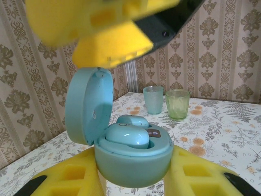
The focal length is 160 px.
From the bluish cup @ (153, 99) to the tabletop @ (228, 135) it is 26.0 centimetres.
The camera sees the bluish cup @ (153, 99) at a depth of 58.9 centimetres.
In camera coordinates, the point at (116, 109) has a depth of 71.7 centimetres.
The camera is separated from the point at (211, 132) by 46.5 centimetres.
Given the point at (111, 20) and the point at (198, 47), the farther one from the lens is the point at (198, 47).
